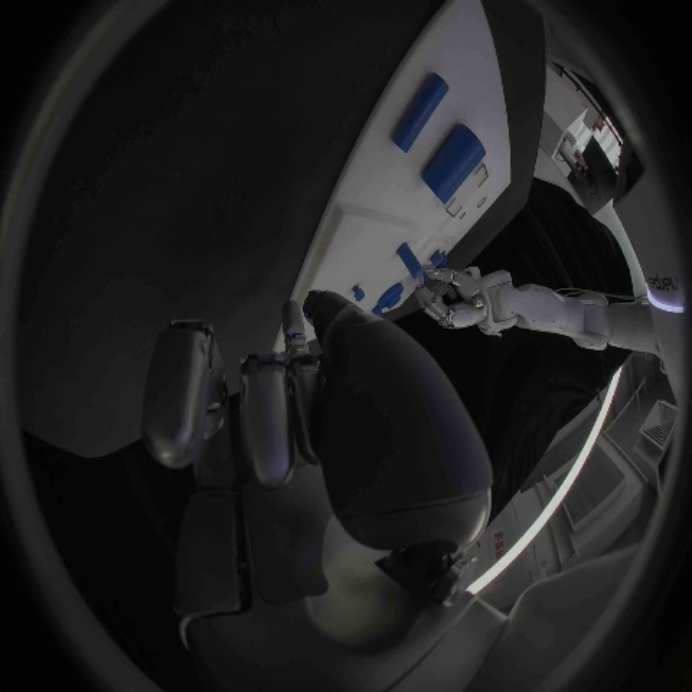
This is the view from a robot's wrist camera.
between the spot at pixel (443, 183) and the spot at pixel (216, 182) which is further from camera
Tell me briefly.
The spot at pixel (443, 183) is deeper.
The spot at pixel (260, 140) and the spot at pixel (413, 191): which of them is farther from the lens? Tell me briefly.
My answer is the spot at pixel (413, 191).
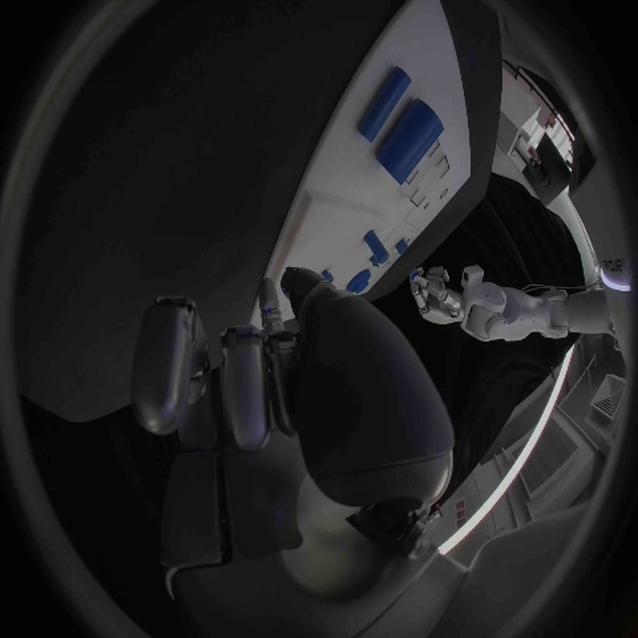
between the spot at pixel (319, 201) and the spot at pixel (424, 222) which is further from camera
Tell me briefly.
The spot at pixel (424, 222) is deeper.
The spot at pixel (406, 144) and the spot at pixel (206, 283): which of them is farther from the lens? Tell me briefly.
My answer is the spot at pixel (206, 283).
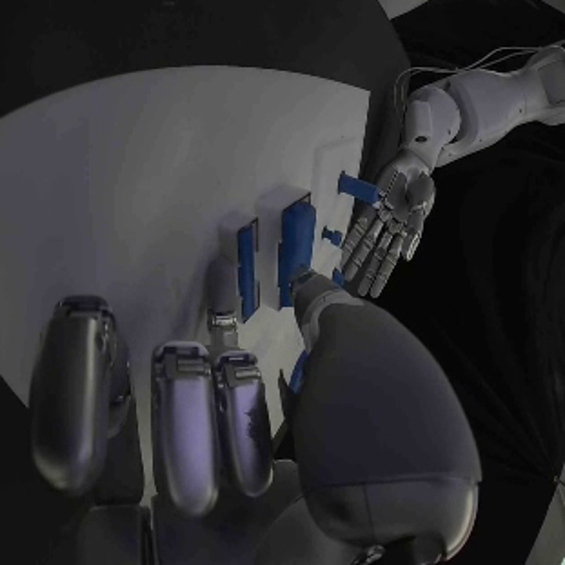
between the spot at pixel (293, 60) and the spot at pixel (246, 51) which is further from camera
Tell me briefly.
The spot at pixel (293, 60) is deeper.
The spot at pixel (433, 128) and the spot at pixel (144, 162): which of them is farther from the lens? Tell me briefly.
My answer is the spot at pixel (433, 128).
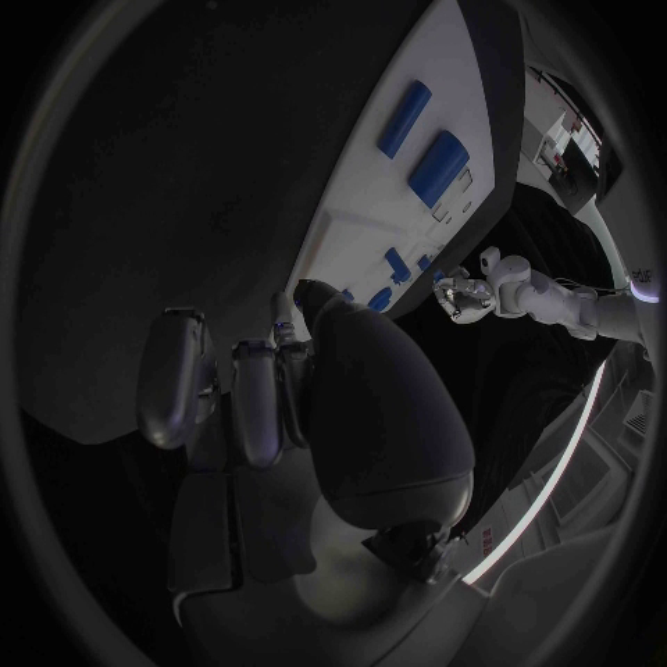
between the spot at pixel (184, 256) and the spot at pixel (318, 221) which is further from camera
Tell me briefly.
The spot at pixel (318, 221) is deeper.
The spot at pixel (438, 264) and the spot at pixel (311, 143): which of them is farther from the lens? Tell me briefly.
My answer is the spot at pixel (438, 264).
